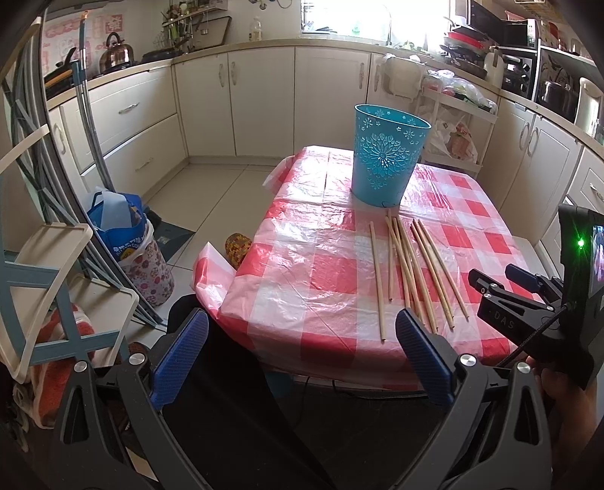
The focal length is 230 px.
Identify the one closer to the camera: point [326, 268] or the floral bin @ [151, 275].

point [326, 268]

Work out which of point [249, 280] and point [338, 83] is closer to the camera.

point [249, 280]

Give me the range from the camera to the chopsticks @ [411, 267].

11.4 in

Checking: how far is point [187, 229] from my camera right now?

38.6 in

